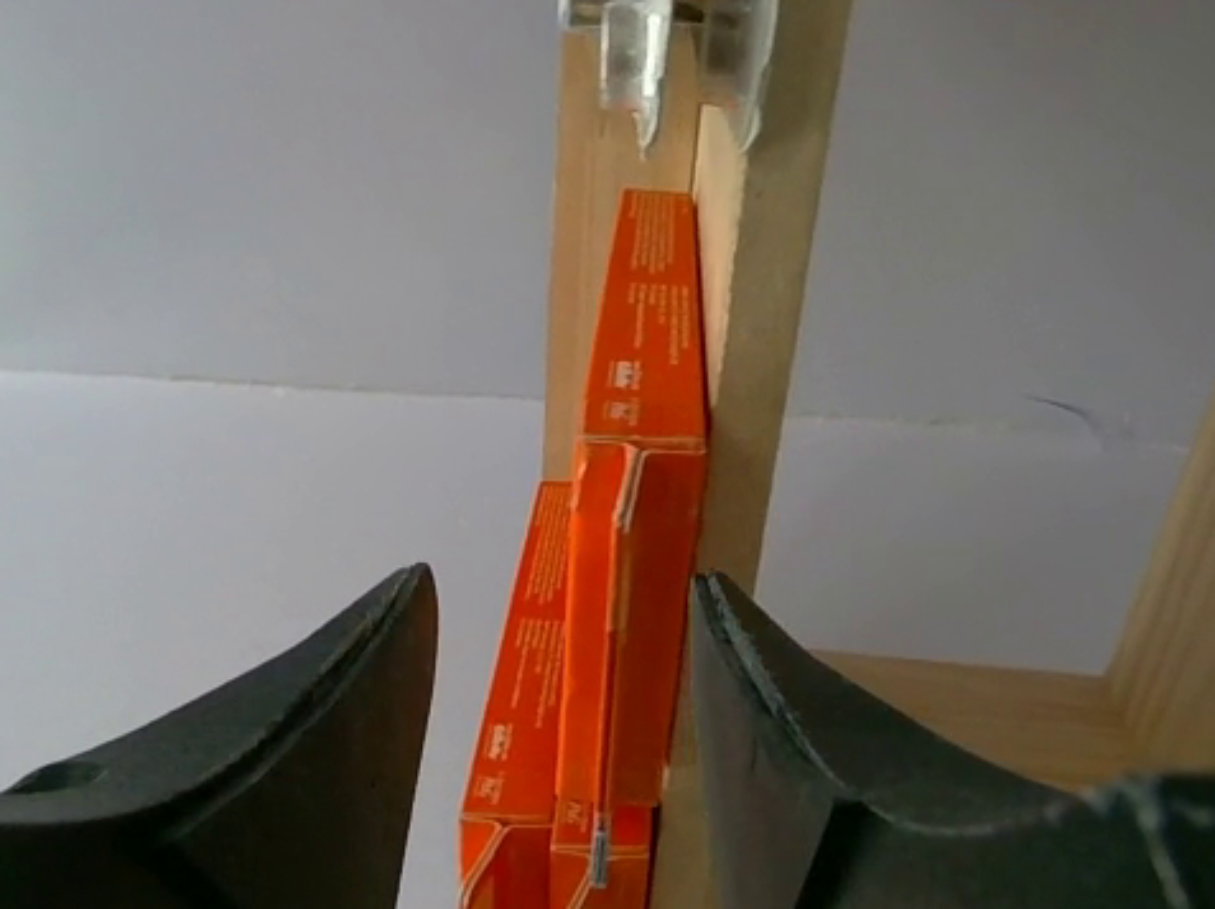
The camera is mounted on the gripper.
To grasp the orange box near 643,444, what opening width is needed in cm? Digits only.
2.4
